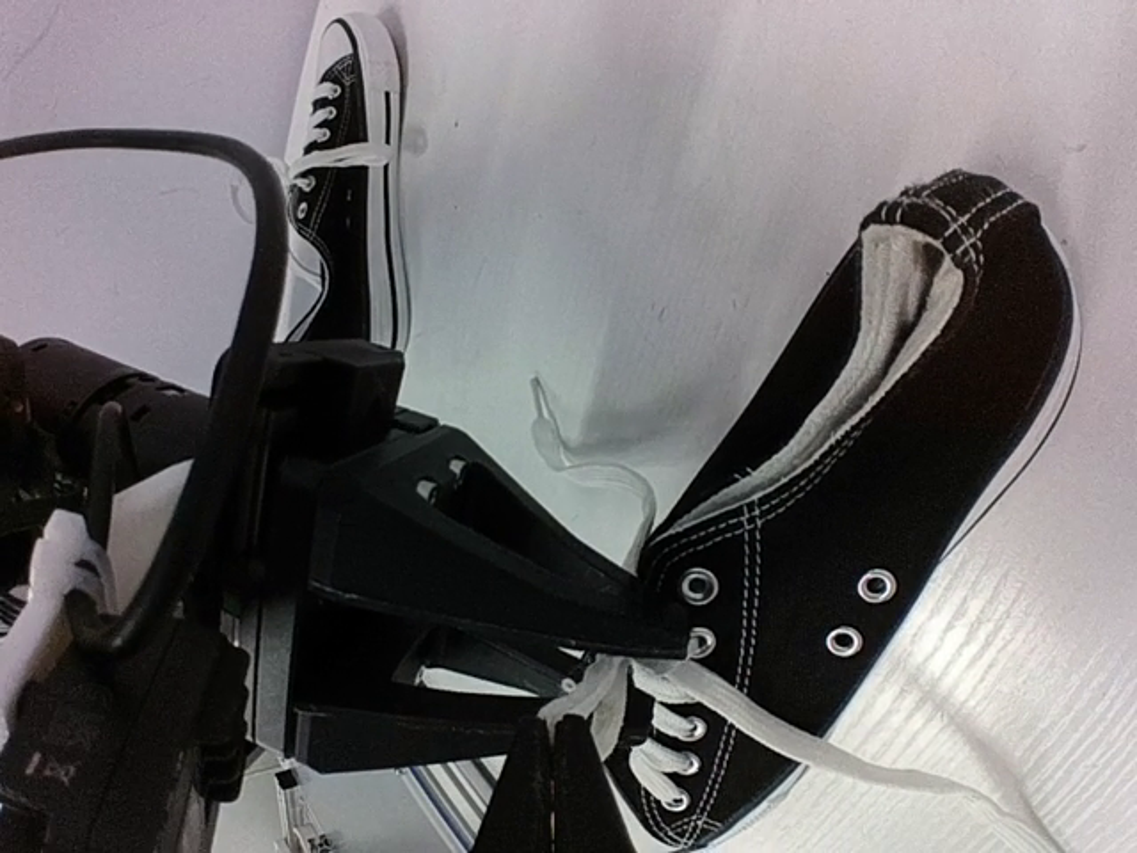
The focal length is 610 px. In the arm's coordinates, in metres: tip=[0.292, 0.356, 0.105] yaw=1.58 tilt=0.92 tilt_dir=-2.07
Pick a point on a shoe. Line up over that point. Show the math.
Shoe: pixel (349, 274)
Spot straight below the gripper: (772, 623)
Offset right in the image ≈ -0.260 m
Offset up in the image ≈ 0.122 m
Image right, in the arm's axes = (cos(yaw), sin(yaw)) = (cos(1.58), sin(1.58)) = (-0.009, 1.000)
Image up, in the arm's axes = (-sin(yaw), cos(yaw)) = (-1.000, -0.009)
Move = offset right × image right + offset up × image up = -0.260 × (-0.009, 1.000) + 0.122 × (-1.000, -0.009) = (-0.120, -0.261) m
Goal = tip + move = (0.292, 0.356) + (-0.120, -0.261) = (0.172, 0.095) m
Distance to move = √((-0.120)² + (-0.261)²) = 0.287 m
Already lined up (within 0.02 m)? 0.287 ≥ 0.02, so no
